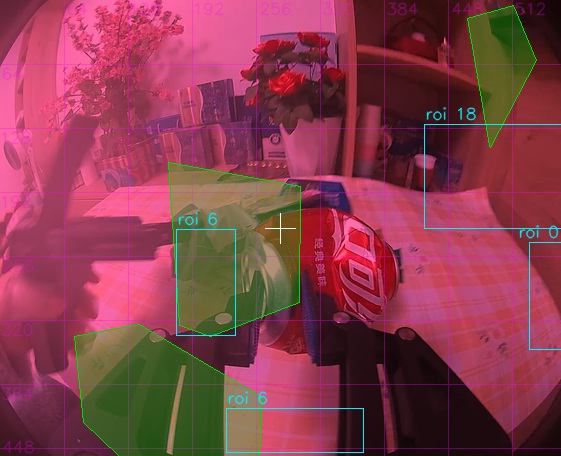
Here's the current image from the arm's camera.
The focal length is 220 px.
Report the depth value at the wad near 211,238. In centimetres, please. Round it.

24 centimeters.

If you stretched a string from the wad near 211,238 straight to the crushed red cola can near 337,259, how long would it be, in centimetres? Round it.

16 centimeters.

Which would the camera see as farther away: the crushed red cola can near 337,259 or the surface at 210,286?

The surface at 210,286.

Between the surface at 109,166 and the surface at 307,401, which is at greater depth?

The surface at 109,166.

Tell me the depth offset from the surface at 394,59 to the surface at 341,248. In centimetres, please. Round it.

-20 centimeters.

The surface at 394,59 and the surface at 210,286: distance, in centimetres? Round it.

59 centimeters.

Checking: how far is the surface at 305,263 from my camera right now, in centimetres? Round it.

13 centimeters.

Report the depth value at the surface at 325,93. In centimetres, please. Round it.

41 centimeters.

